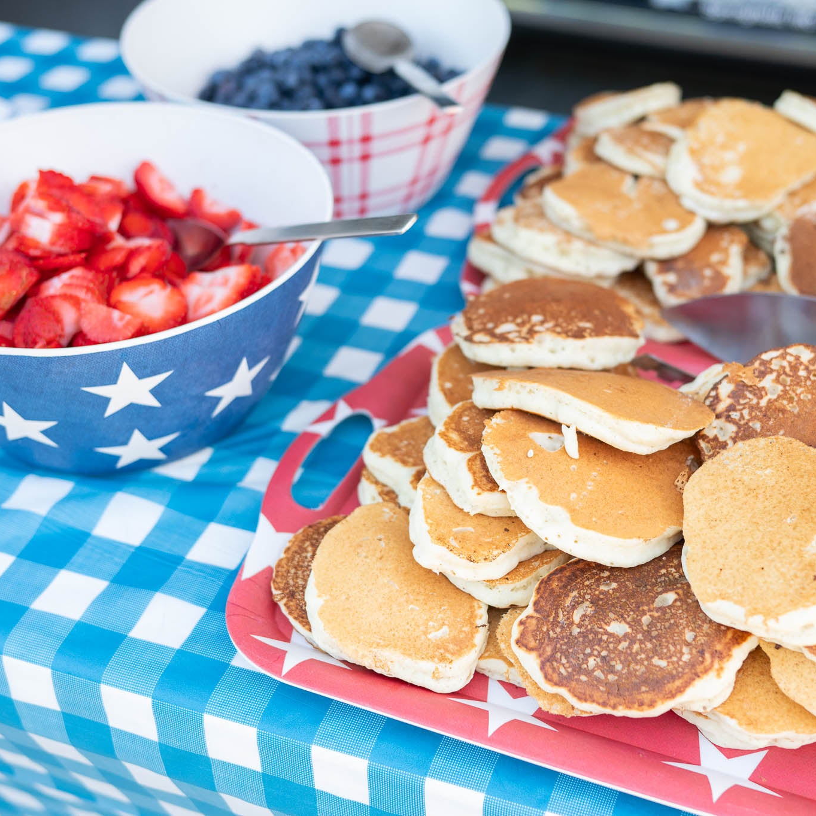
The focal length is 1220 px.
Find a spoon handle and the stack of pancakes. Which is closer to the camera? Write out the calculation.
Spoon handle: at (328, 229), depth ≈ 55.2 cm
Stack of pancakes: at (801, 220), depth ≈ 64.4 cm
Depths: 55.2 < 64.4
Answer: spoon handle
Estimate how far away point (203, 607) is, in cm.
51.6
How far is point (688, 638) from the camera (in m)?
0.455
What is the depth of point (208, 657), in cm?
49.6
